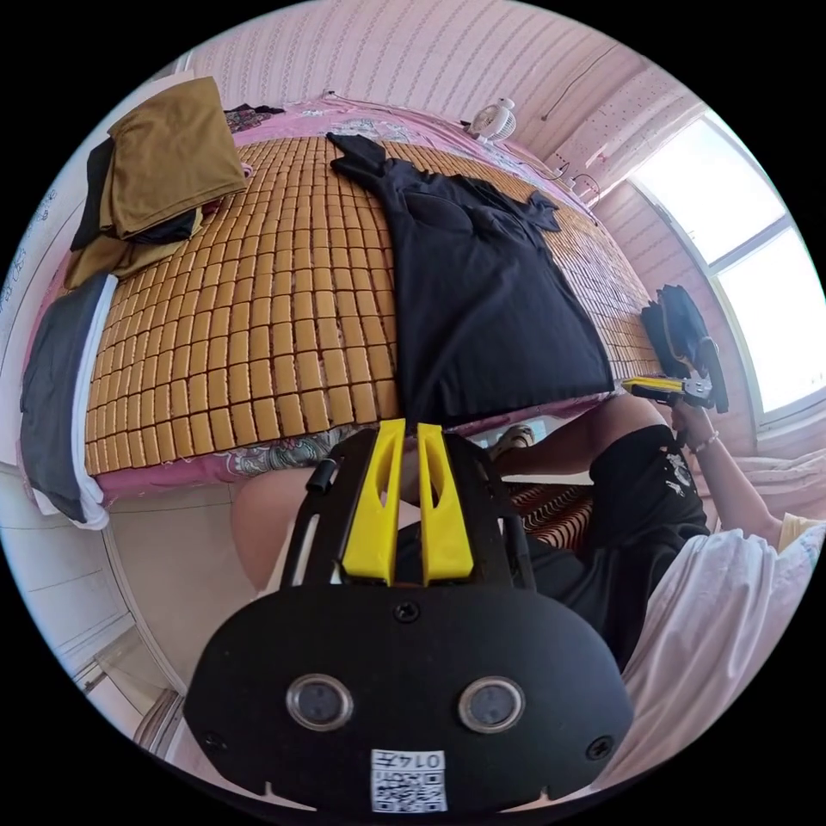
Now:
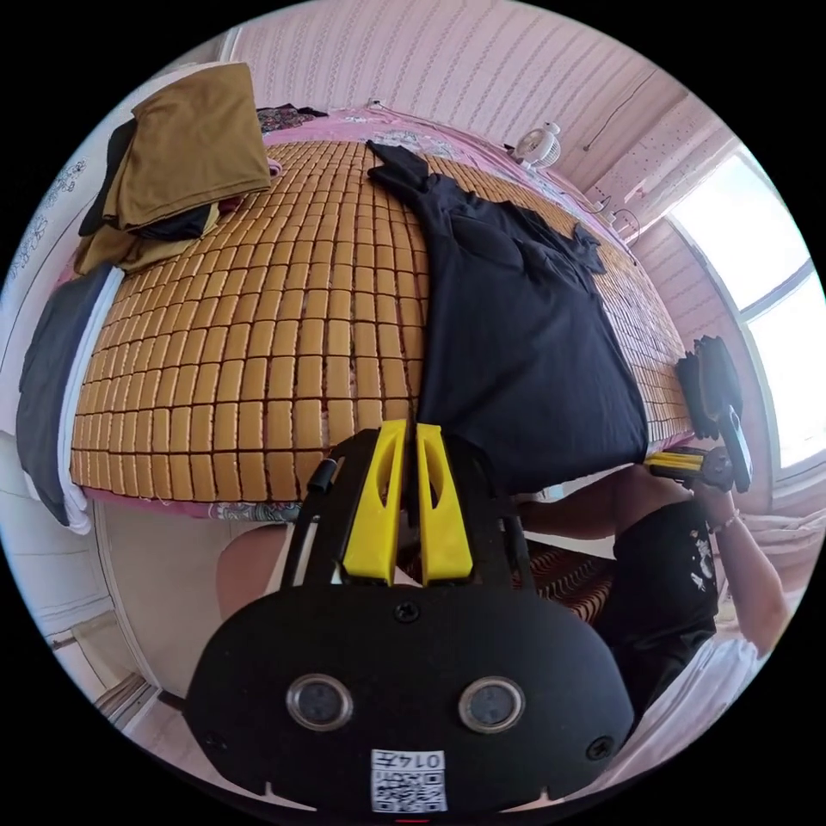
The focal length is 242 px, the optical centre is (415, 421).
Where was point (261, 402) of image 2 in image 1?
[267, 359]
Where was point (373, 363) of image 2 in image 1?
[355, 321]
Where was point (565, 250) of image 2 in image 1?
[515, 212]
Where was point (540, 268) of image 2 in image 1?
[488, 229]
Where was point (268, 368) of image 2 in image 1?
[270, 333]
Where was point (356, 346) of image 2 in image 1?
[340, 309]
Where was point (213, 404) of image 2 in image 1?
[226, 368]
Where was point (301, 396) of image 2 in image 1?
[301, 350]
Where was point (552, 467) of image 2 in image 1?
[514, 396]
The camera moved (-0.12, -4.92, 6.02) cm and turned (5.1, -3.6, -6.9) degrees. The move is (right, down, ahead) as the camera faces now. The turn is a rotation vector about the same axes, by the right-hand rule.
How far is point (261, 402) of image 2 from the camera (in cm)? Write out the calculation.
In image 1: (267, 359)
Lens distortion: too large to triangulate
Depth by eye ≈ 20.0 cm
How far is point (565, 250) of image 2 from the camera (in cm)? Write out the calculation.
In image 1: (515, 212)
Lens distortion: too large to triangulate
Depth by eye ≈ 44.0 cm
